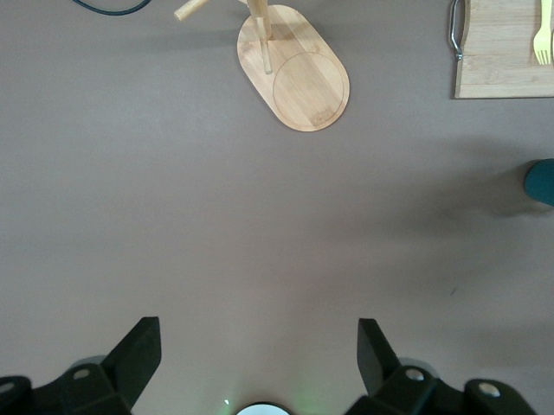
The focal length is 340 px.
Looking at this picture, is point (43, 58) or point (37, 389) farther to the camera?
point (43, 58)

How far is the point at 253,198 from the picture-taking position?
2.027 ft

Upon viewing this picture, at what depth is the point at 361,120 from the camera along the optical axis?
58.4 centimetres

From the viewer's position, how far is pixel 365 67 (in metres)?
0.565

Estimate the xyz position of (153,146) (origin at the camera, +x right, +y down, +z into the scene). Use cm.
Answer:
(-22.6, -11.6, 60.0)

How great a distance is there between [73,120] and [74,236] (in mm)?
217

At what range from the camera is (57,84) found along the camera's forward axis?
0.579 metres

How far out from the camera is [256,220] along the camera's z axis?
627 mm

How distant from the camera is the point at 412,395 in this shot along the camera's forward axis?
0.095 m

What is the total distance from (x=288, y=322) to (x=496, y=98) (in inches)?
21.89

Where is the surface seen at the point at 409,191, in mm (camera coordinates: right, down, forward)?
(235, -36, 610)

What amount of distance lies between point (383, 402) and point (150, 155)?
0.598 meters

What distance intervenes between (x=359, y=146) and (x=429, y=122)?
128 millimetres

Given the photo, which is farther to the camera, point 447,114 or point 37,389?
point 447,114

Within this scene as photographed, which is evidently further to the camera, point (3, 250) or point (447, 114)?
point (3, 250)

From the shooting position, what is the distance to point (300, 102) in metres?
0.571

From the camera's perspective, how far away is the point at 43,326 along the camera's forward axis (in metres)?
0.684
